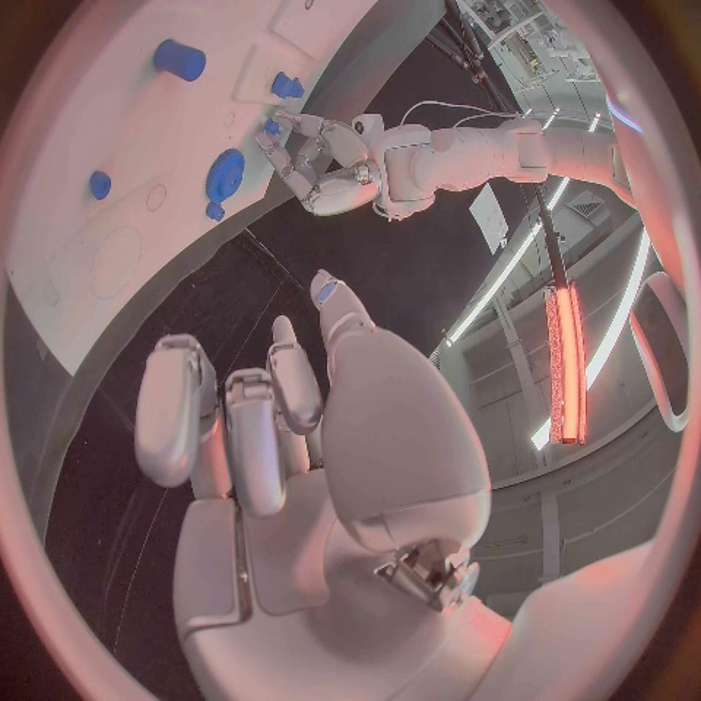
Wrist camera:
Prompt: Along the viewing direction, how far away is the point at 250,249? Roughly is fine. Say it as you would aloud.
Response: Eighty-three centimetres.

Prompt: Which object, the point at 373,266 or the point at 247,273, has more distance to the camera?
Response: The point at 373,266.

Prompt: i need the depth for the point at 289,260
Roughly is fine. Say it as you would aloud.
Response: Ninety-eight centimetres.

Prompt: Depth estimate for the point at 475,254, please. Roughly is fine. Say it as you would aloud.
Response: Ninety-six centimetres.

